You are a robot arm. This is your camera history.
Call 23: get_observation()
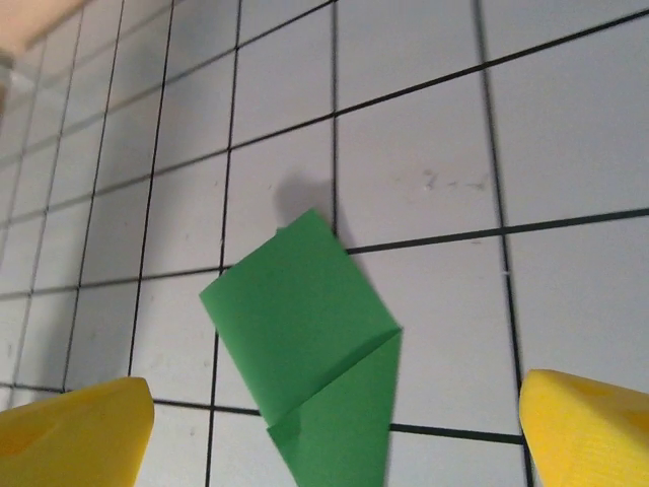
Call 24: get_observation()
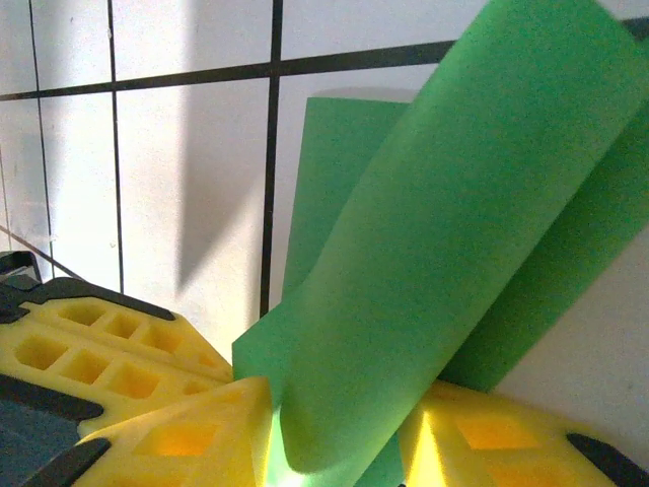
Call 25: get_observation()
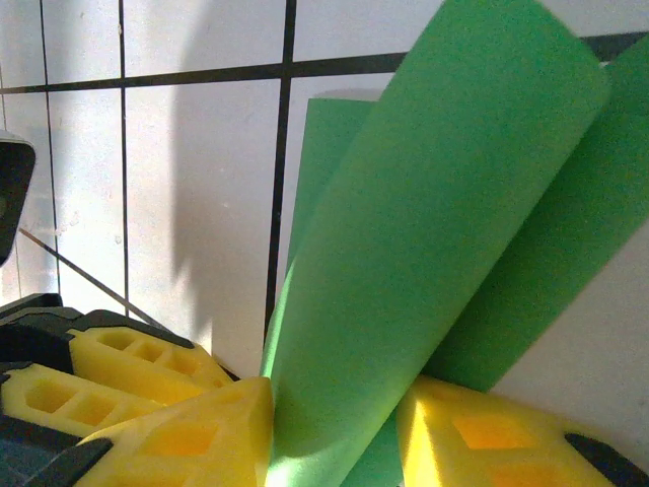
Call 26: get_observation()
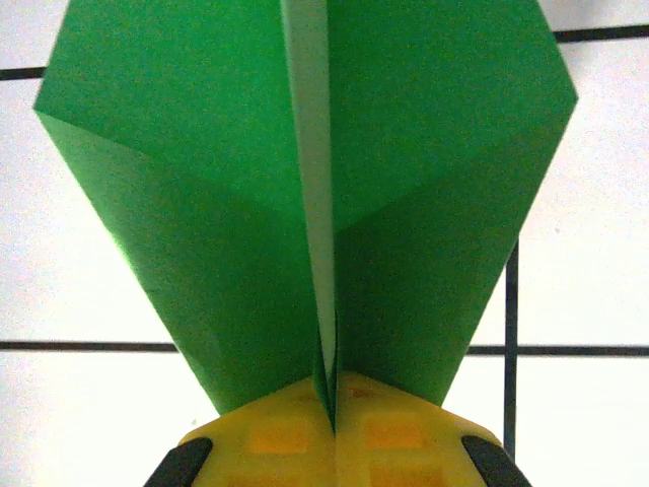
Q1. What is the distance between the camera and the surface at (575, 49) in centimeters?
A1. 12.3

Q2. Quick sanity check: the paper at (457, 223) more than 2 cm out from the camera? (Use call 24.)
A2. yes

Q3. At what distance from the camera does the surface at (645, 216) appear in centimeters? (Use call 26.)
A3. 12.6

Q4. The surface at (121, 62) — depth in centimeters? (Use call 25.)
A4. 16.7

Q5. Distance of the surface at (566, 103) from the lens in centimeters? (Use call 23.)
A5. 20.4

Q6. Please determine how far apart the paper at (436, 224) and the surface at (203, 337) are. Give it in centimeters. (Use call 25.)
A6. 11.4

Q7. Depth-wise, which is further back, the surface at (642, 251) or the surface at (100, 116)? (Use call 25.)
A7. surface at (100, 116)

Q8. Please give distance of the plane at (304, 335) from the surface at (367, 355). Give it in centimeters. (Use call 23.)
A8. 4.2

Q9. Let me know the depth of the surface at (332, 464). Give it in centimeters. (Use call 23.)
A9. 22.1

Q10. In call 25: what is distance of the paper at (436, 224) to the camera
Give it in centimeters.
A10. 6.2

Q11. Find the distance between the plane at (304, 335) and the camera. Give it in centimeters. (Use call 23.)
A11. 24.4

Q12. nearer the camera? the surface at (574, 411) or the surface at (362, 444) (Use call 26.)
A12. surface at (362, 444)

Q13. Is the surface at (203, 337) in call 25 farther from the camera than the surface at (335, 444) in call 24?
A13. yes

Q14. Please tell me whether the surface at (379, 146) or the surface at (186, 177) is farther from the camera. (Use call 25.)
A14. surface at (186, 177)

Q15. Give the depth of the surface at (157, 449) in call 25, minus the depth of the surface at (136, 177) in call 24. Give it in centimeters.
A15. -9.8

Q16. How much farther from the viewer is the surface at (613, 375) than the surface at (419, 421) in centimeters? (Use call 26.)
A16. 6.2

